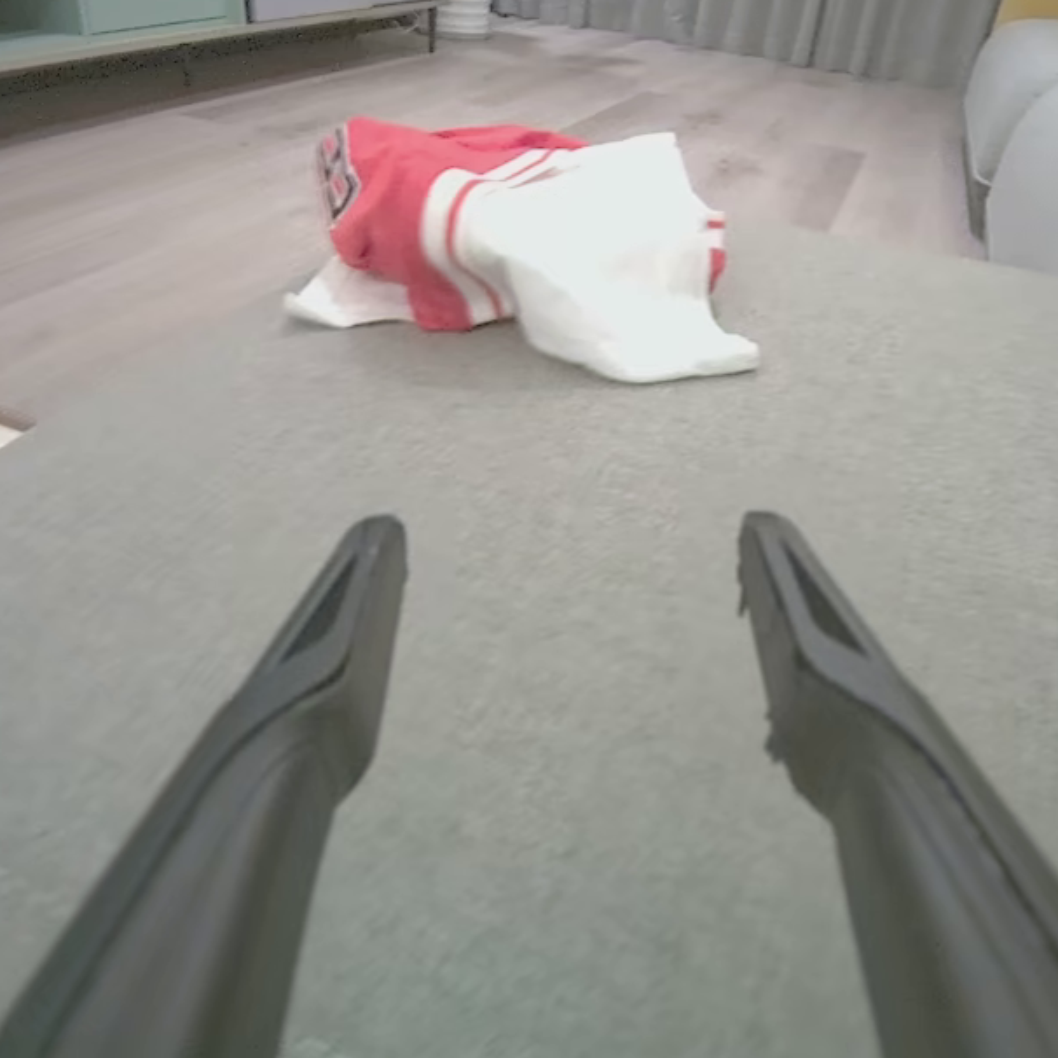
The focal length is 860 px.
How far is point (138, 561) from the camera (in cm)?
22.3
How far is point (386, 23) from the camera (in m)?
3.016
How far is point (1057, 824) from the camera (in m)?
0.173
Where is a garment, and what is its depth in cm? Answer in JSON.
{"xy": [547, 231], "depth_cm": 31.3}
